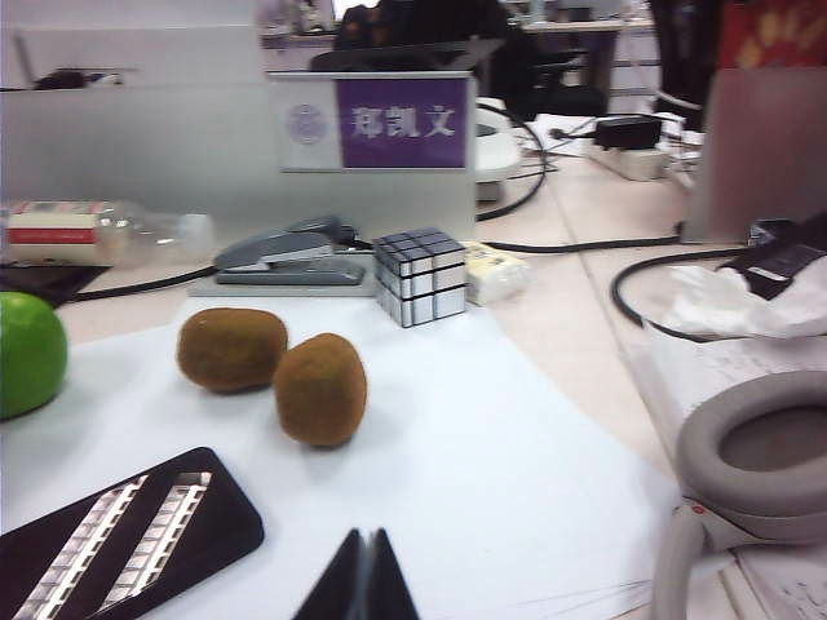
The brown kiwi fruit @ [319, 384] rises 5.6 cm from the table.
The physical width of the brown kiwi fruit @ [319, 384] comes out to 5.1 cm.
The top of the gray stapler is 5.6 cm above the table.
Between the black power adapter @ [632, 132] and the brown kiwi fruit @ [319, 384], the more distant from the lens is the black power adapter.
